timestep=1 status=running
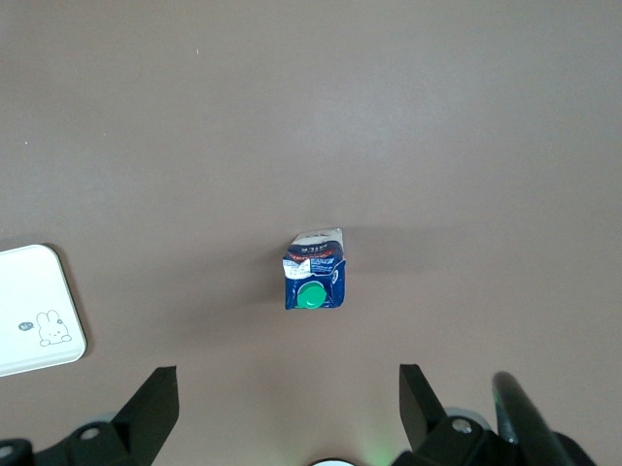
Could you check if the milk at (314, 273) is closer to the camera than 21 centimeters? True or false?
false

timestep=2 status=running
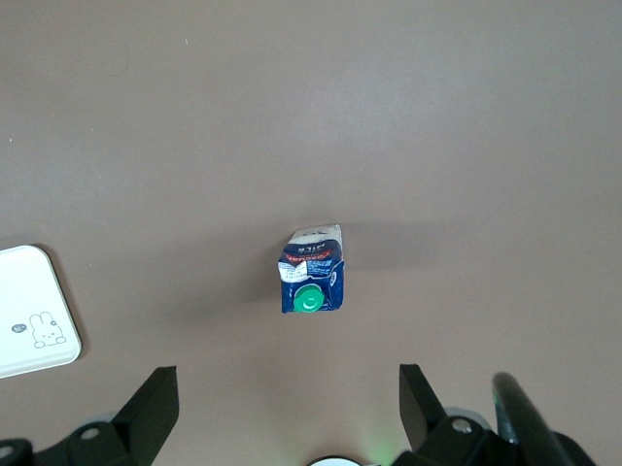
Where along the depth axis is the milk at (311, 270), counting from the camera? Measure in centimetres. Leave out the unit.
42.0

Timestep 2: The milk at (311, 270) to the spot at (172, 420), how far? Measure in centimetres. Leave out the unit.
28.0

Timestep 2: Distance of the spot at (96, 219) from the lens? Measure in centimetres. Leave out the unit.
61.6

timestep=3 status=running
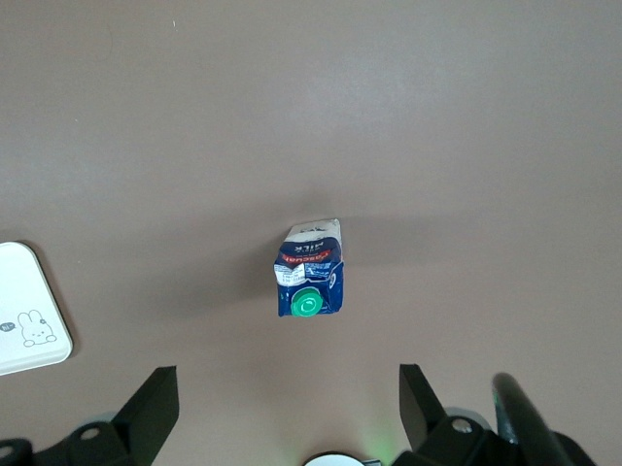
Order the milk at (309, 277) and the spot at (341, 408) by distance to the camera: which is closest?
milk at (309, 277)

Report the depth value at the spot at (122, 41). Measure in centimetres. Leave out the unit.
52.3

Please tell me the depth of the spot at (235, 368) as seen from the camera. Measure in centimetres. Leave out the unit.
65.4

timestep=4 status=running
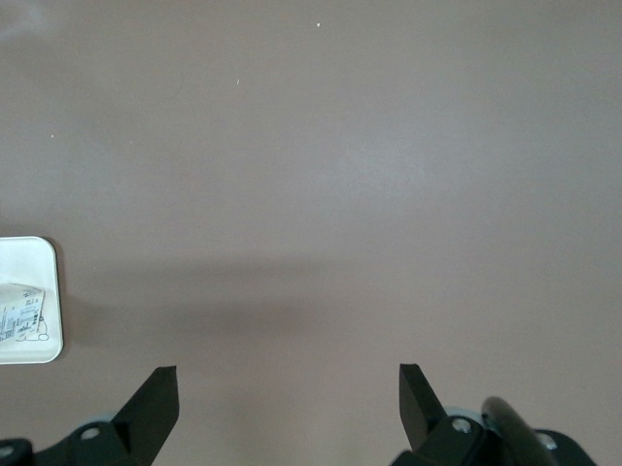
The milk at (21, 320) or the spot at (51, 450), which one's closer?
spot at (51, 450)

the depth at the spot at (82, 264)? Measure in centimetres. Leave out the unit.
63.7

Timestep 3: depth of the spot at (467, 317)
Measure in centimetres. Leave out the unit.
62.1

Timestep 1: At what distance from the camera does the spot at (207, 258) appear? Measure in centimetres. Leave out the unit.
64.5

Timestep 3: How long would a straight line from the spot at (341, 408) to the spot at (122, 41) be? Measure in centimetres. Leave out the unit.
68.0

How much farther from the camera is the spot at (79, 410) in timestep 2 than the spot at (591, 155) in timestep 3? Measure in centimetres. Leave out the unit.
14.4

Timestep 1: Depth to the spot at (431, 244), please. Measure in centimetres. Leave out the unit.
63.1

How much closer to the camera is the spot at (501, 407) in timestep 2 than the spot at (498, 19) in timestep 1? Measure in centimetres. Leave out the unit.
44.5

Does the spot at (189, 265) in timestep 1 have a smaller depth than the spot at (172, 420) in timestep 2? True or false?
false

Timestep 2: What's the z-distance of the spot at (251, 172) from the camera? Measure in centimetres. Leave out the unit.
59.5

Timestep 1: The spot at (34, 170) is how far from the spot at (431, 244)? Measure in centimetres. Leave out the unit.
67.8

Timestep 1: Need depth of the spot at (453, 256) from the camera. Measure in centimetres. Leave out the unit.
63.3

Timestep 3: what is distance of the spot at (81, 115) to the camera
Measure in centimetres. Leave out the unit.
55.0

